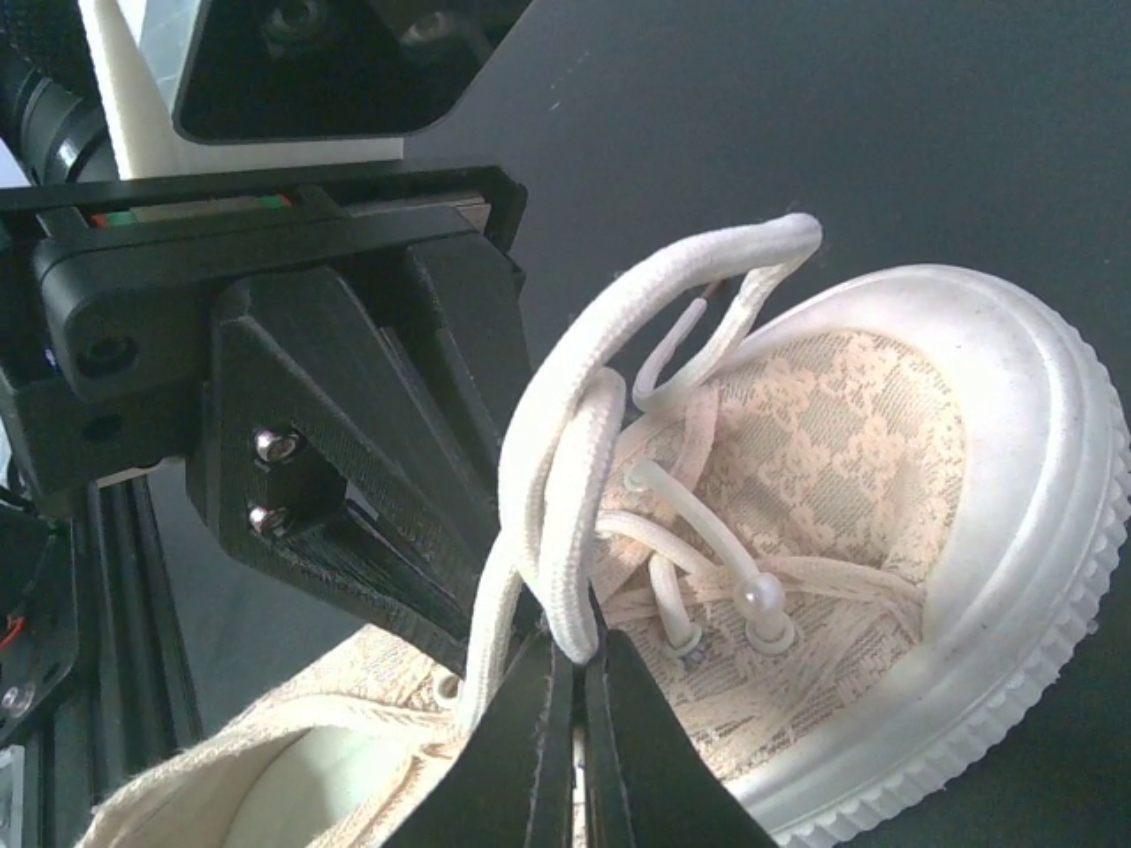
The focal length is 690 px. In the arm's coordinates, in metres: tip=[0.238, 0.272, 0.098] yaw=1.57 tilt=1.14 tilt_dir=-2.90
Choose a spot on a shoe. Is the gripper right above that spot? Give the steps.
Shoe: pixel (850, 534)
Spot straight below the gripper: (762, 771)
Offset right in the image: about 0.034 m
Offset up in the image: about 0.038 m
Image right, in the arm's axes = (cos(yaw), sin(yaw)) = (cos(1.57), sin(1.57)) = (0.001, 1.000)
Image up, in the arm's axes = (-sin(yaw), cos(yaw)) = (-1.000, 0.001)
Move = offset right * image right + offset up * image up = 0.034 * (0.001, 1.000) + 0.038 * (-1.000, 0.001) = (-0.038, 0.034) m
Target = tip + move = (0.238, 0.272) + (-0.038, 0.034) = (0.200, 0.306) m
Length of the move = sqrt((-0.038)^2 + 0.034^2) = 0.051 m
Lined up (within 0.02 m)? 0.051 >= 0.02, so no
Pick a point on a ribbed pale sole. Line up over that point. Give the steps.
Ribbed pale sole: pixel (983, 728)
Spot straight below the gripper: (762, 771)
Offset right in the image: about 0.047 m
Offset up in the image: about 0.001 m
Image right, in the arm's axes = (cos(yaw), sin(yaw)) = (cos(1.57), sin(1.57)) = (0.001, 1.000)
Image up, in the arm's axes = (-sin(yaw), cos(yaw)) = (-1.000, 0.001)
Move = offset right * image right + offset up * image up = 0.047 * (0.001, 1.000) + 0.001 * (-1.000, 0.001) = (-0.001, 0.047) m
Target = tip + move = (0.238, 0.272) + (-0.001, 0.047) = (0.237, 0.319) m
Length of the move = sqrt((-0.001)^2 + 0.047^2) = 0.047 m
Lined up before moving (within 0.02 m)? 0.047 >= 0.02, so no
